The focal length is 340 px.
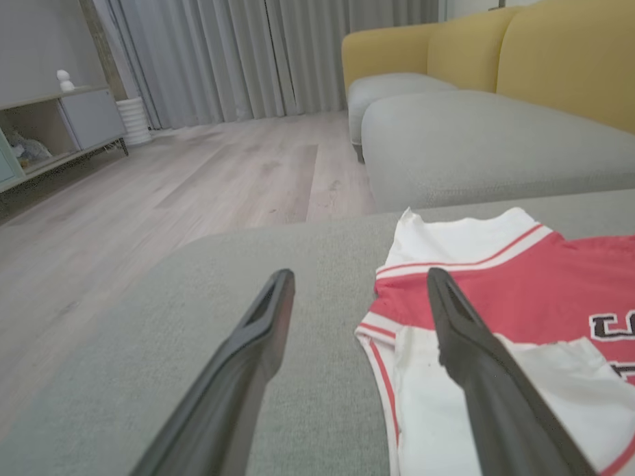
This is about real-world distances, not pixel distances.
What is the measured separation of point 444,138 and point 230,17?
10.618 ft

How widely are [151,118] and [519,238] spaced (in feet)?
13.13

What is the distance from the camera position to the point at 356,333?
0.23m

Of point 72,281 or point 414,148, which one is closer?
point 414,148

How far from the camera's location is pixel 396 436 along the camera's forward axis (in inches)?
6.42

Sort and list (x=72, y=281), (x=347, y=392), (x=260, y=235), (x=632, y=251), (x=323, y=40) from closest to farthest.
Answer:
(x=347, y=392) → (x=632, y=251) → (x=260, y=235) → (x=72, y=281) → (x=323, y=40)

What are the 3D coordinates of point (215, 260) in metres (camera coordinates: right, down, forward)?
(-0.110, 0.025, 0.378)

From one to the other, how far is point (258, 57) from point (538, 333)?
3677mm

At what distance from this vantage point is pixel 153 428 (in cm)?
20.3

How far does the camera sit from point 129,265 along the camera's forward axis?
3.870 ft

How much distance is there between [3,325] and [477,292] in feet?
4.12

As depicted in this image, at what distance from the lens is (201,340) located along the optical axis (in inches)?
10.38

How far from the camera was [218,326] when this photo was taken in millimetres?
273

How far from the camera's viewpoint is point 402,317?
0.22 metres

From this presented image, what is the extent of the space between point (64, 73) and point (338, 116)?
2.02m

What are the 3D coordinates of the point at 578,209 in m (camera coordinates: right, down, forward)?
(0.290, -0.033, 0.338)

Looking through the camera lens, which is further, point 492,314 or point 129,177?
point 129,177

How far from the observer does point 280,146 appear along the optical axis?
7.731 feet

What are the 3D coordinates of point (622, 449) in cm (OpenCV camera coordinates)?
(13.6, 9.5, 12.4)

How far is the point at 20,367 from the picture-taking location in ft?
2.68

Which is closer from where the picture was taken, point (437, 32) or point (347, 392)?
point (347, 392)

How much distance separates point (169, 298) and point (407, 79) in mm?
2006

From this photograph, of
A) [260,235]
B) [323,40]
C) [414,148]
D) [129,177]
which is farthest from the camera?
[323,40]
